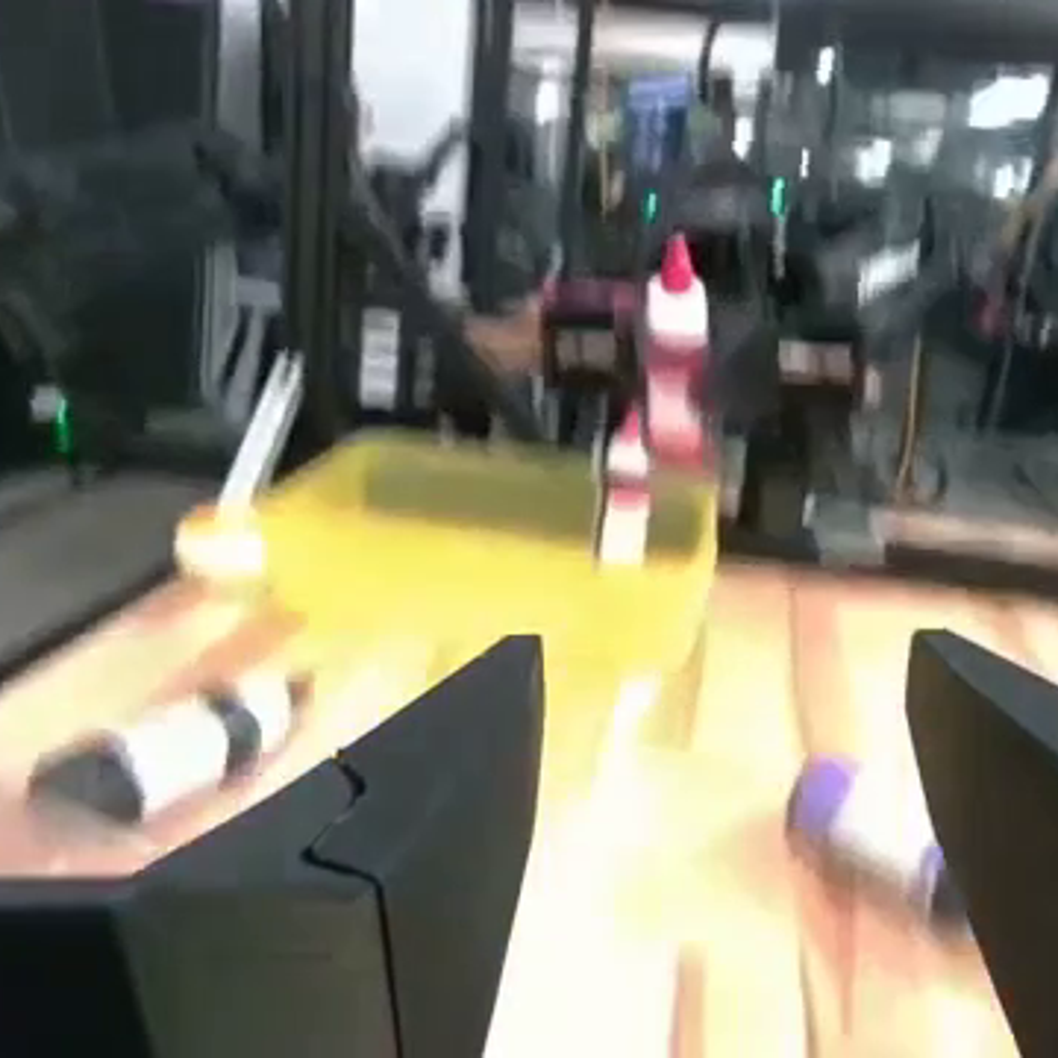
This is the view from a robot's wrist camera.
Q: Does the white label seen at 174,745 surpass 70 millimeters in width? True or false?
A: false
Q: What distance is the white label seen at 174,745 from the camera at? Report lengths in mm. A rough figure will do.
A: ~364 millimeters
